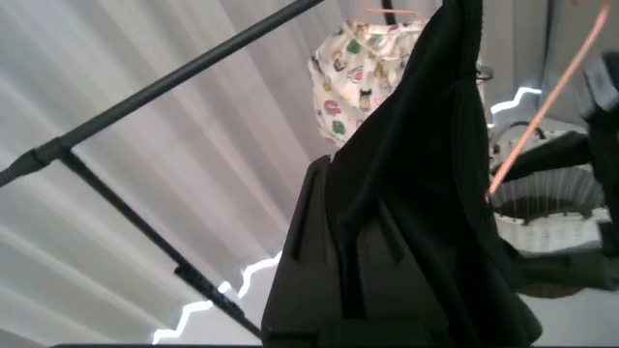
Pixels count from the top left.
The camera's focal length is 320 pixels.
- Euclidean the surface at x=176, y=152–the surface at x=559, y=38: 69 in
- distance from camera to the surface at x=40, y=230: 44 in
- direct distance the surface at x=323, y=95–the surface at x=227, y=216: 32 in
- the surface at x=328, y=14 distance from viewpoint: 47 in
